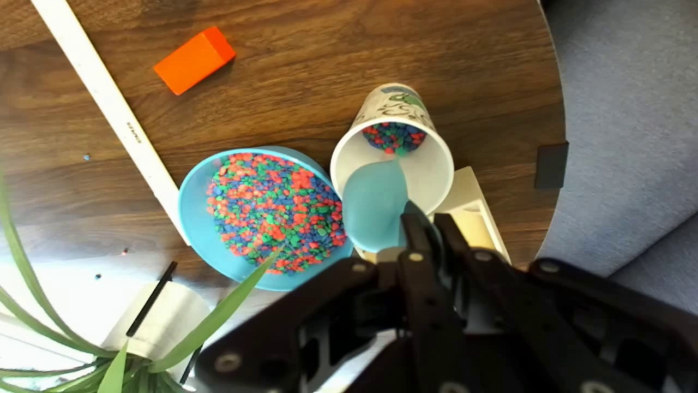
Of the surface at column 645, row 159 and the surface at column 459, row 204, the more remote from the camera is the surface at column 645, row 159.
Along the camera's viewing axis, the surface at column 73, row 102 is 40.8 centimetres out.
distance from the surface at column 171, row 325 to the surface at column 73, row 102 is roughly 26.6 centimetres
Seen from the camera, the surface at column 23, row 290 lies at a depth of 61.2 centimetres.
The photo places the surface at column 421, row 321 at a depth of 9.0 centimetres.
A straight line from the surface at column 459, row 204 to the surface at column 23, row 290 would be 66.2 centimetres long.
